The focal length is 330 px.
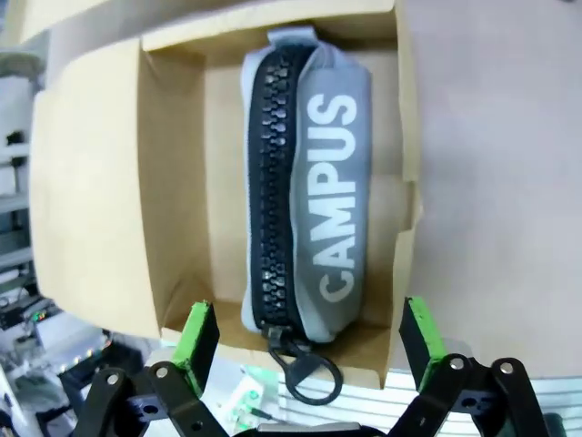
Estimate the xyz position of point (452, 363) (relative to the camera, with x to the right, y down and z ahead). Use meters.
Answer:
(0.048, 0.042, 0.087)

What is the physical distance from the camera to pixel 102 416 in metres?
0.070

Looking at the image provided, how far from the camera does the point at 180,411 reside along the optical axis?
0.075 m

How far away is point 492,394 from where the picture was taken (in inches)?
3.02

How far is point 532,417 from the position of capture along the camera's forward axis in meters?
0.061

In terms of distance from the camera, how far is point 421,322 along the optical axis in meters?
0.111

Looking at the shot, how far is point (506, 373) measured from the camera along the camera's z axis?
7.8 cm

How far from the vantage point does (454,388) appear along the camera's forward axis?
7.7 centimetres

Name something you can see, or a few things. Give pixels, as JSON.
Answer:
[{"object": "cardboard box", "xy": [174, 191]}]

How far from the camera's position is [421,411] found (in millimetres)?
71
